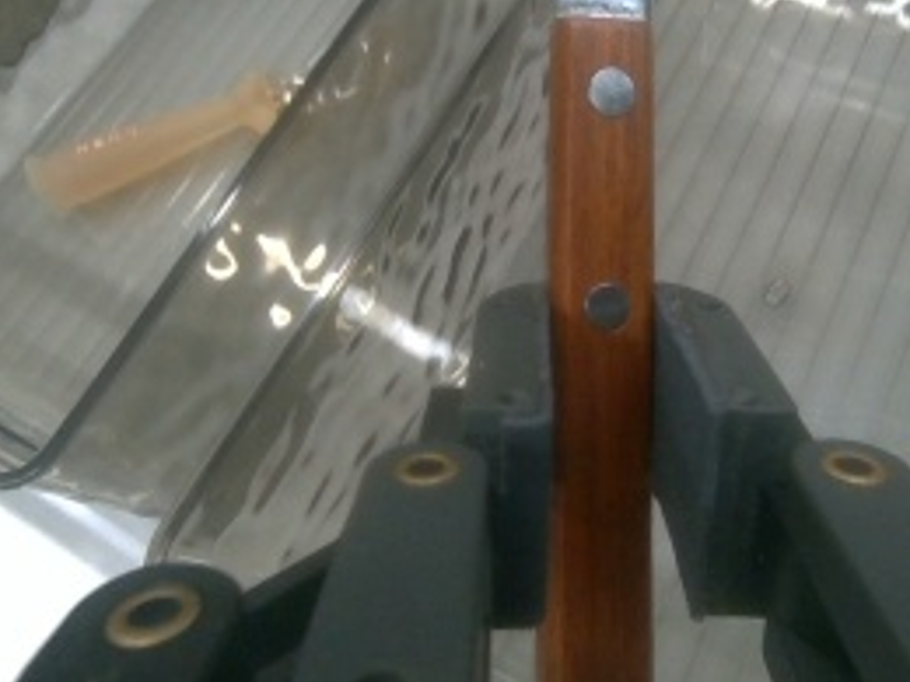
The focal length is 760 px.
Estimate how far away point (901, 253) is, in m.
0.215
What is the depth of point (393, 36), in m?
0.189
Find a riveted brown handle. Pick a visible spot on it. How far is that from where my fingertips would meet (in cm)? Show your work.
Where the fingertips would meet: at (591, 338), depth: about 11.2 cm
Riveted brown handle: at (600, 382), depth: about 8.5 cm
Ahead = object depth - fingertip depth = 8.5 - 11.2 = -2.7 cm
Right of the fingertips: about -0.1 cm
Down from the fingertips: about 0.3 cm
Total distance = sqrt(ahead^2 + right^2 + down^2) = sqrt((-2.7)^2 + (-0.1)^2 + 0.3^2) = 2.7 cm
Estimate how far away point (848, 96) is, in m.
0.238
